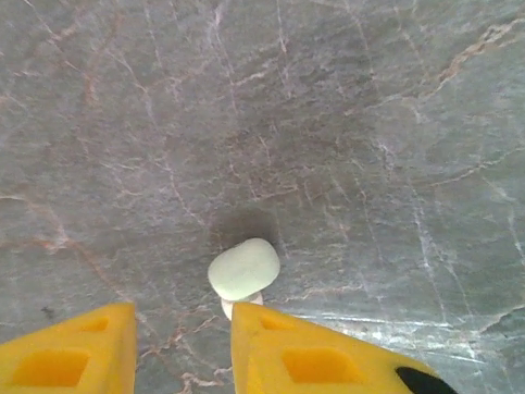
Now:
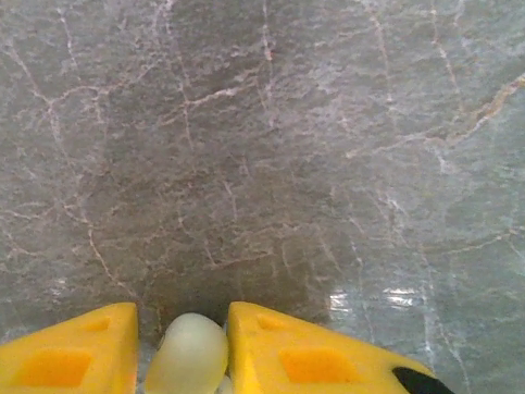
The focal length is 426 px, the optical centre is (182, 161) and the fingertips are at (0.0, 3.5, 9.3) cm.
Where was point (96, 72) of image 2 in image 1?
[173, 68]
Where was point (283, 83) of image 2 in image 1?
[295, 66]
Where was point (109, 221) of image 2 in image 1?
[183, 168]
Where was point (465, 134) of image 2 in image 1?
[432, 92]
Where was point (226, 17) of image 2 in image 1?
[254, 26]
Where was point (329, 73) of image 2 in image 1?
[327, 57]
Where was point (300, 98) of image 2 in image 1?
[308, 75]
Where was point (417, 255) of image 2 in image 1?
[408, 187]
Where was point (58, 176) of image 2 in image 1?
[150, 139]
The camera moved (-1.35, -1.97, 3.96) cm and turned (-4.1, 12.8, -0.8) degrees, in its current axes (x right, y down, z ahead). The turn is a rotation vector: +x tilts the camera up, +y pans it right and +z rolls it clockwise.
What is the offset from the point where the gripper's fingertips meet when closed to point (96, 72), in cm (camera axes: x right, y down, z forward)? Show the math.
Match in image 1: (173, 68)
Lens distortion: small
With the camera's turn undone = (173, 68) rotated by (4.1, -12.8, 0.8) degrees = (76, 31)
Disparity in y = 31 - 72 = -41 px
Pixels from centre = 31 - 161 = -130 px
Depth = (focal length * move down - pixels from centre * move ahead) / disparity = (426 * (-1.97) - (-130) * 3.96) / (-41) = (-839.22 - (-514.8)) / (-41) = -324.42 / (-41) = 7.9 cm
Right of the camera = (x - centre x) * depth / focal length = (96 - 182) * 7.9 / 426 = -1.6 cm
Down from the camera = (y - centre y) * depth / focal length = (72 - 161) * 7.9 / 426 = -1.7 cm
From the fingertips = (right, down, depth) - fingertips = (-1.6, -1.7, 7.9) - (0.0, 3.5, 9.3) = (-1.6, -5.2, -1.4) cm
Between the fingers? no
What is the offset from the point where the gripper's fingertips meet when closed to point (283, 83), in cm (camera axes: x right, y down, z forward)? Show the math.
Match in image 1: (295, 66)
Lens distortion: small
With the camera's turn undone = (295, 66) rotated by (4.1, -12.8, 0.8) degrees = (200, 38)
Disparity in x = 200 - 283 = -83 px
Pixels from centre = 200 - 182 = 18 px
Depth = (focal length * move right - pixels from centre * move ahead) / disparity = (426 * (-1.35) - 18 * 3.96) / (-83) = (-575.1 - 71.28) / (-83) = -646.38 / (-83) = 7.8 cm
Right of the camera = (x - centre x) * depth / focal length = (283 - 182) * 7.8 / 426 = 1.8 cm
Down from the camera = (y - centre y) * depth / focal length = (83 - 161) * 7.8 / 426 = -1.4 cm
From the fingertips = (right, down, depth) - fingertips = (1.8, -1.4, 7.8) - (0.0, 3.5, 9.3) = (1.8, -4.9, -1.5) cm
Between the fingers? no
